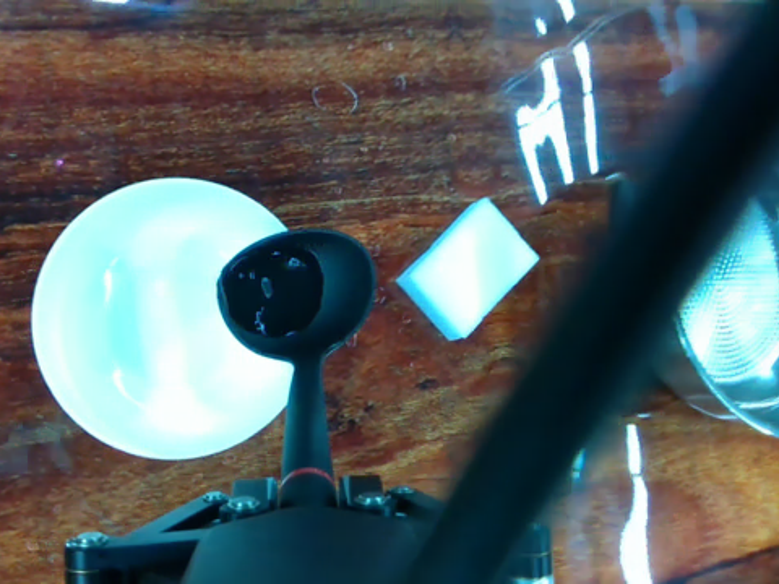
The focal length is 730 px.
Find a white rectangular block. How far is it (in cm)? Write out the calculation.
Pixel: (466, 266)
Edges: (425, 313), (513, 225)
Size in pixels = sqrt((513 - 425)^2 + (313 - 225)^2) = 124 px
True size ≈ 10.7 cm
Depth = focal length * true size / size in pixels = 730 * 10.7 / 124 = 63.0 cm
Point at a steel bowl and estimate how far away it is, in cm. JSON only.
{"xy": [761, 309], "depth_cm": 70.8}
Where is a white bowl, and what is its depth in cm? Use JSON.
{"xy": [138, 325], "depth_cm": 53.9}
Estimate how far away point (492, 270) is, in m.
0.608
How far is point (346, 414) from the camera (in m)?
0.590
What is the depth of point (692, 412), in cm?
68.7
